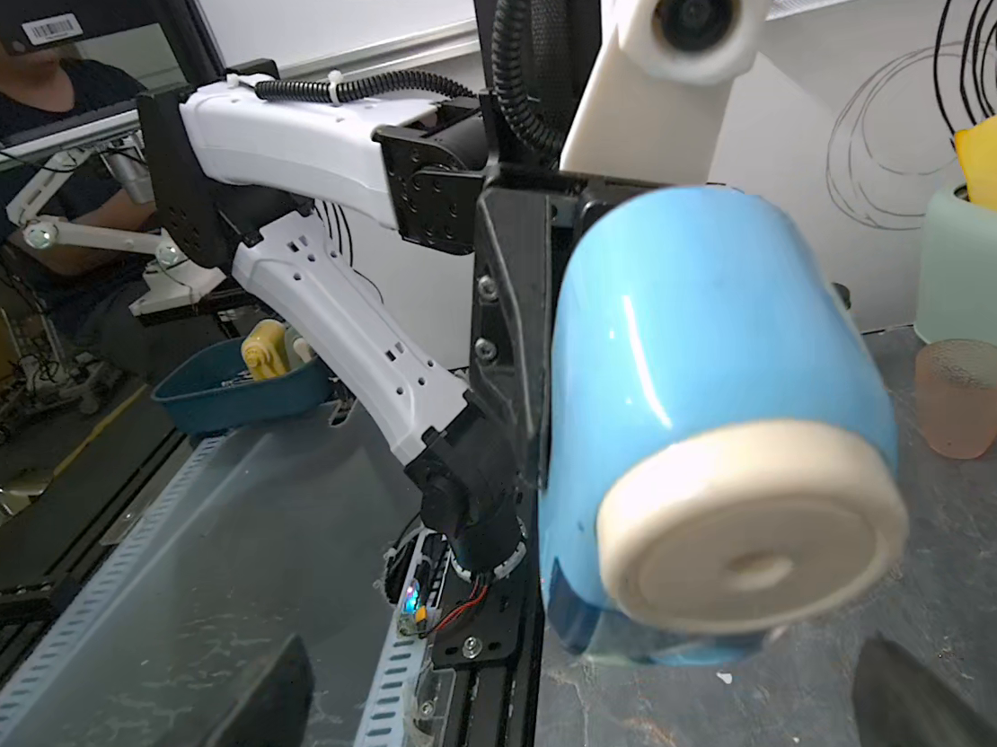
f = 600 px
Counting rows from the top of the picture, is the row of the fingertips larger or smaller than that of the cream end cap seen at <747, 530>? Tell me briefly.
The row number is larger for the fingertips.

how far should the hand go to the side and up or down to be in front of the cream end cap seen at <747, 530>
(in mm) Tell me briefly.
Move the gripper 24 millimetres to the right and 23 millimetres up.

